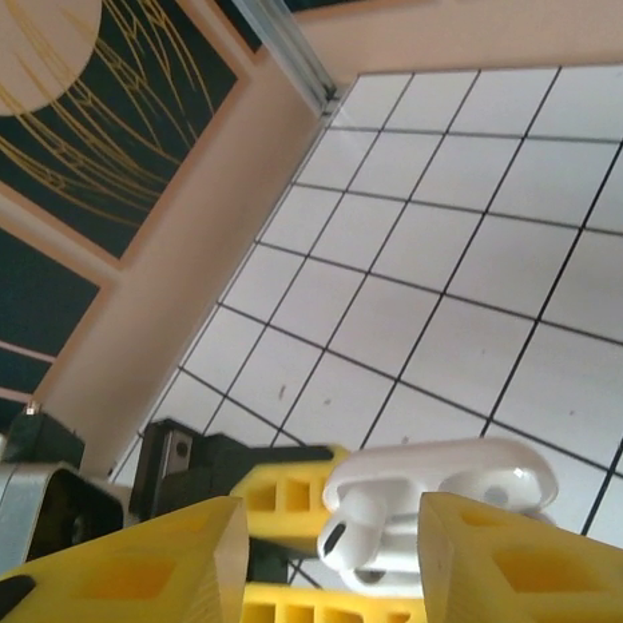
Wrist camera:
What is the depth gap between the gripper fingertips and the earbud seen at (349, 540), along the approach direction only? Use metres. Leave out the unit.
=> 0.027
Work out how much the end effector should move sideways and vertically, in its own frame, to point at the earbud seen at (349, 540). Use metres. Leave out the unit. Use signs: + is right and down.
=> 0.005, 0.035
